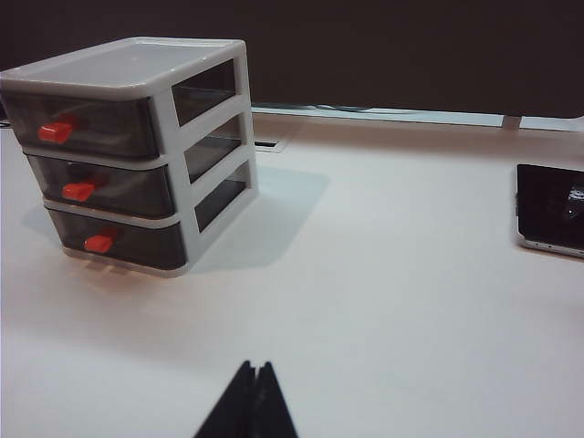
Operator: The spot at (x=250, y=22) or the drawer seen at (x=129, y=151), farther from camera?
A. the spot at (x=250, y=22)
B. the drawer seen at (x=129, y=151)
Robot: A
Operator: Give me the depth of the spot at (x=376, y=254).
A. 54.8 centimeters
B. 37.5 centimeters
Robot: B
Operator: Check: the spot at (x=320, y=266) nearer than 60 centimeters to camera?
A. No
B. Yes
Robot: B
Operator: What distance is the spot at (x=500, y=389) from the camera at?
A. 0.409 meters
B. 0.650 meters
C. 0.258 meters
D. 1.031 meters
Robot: C
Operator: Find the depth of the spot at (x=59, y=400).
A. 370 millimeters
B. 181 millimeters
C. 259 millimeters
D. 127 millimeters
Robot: C
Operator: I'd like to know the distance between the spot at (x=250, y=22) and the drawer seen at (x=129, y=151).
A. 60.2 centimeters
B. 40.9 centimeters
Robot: B
